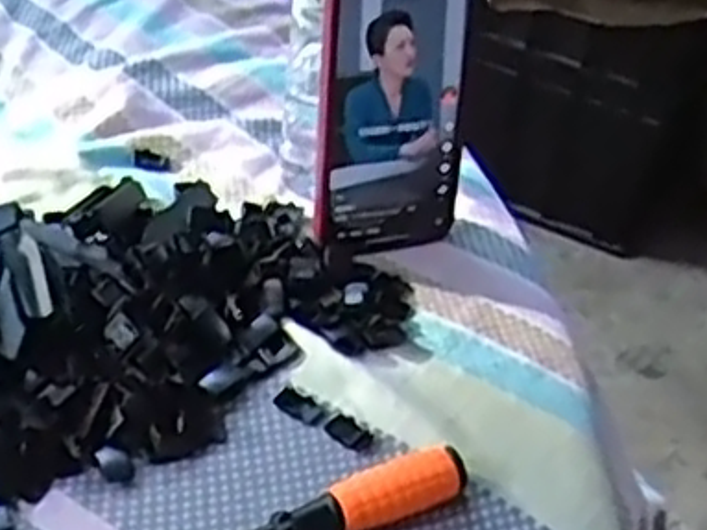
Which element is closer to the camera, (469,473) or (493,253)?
(469,473)

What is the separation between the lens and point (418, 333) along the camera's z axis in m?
0.542

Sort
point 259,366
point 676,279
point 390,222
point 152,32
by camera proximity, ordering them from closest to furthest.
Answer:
1. point 259,366
2. point 390,222
3. point 152,32
4. point 676,279

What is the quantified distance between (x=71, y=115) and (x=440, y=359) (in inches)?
10.89

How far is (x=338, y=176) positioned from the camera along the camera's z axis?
56.0 centimetres

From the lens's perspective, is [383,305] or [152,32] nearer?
[383,305]

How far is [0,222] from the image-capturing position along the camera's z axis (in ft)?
1.825

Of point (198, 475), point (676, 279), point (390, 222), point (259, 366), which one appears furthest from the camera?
point (676, 279)

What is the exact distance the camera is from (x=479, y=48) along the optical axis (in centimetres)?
198.5

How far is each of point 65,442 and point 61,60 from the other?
332 millimetres

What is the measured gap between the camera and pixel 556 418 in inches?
19.67

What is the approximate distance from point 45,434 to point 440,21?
0.872 ft

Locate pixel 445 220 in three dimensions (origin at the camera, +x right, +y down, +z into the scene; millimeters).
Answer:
(49, -23, 597)

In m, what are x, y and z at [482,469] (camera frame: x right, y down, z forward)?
(0.053, 0.084, 0.468)

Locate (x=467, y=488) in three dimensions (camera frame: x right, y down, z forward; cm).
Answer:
(4.6, 9.0, 45.9)

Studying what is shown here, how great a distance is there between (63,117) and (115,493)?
283mm

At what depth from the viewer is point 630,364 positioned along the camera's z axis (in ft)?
5.987

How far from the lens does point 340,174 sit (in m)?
0.559

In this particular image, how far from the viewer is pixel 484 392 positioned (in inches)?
20.07

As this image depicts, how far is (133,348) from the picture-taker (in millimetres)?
485

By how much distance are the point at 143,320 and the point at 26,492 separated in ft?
0.296

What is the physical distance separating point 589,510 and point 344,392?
114mm

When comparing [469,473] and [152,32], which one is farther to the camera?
[152,32]
